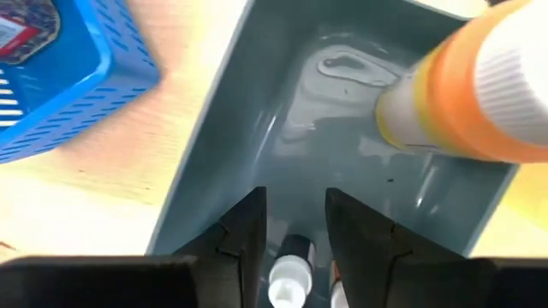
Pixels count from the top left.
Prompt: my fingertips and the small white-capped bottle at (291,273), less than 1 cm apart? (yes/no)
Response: no

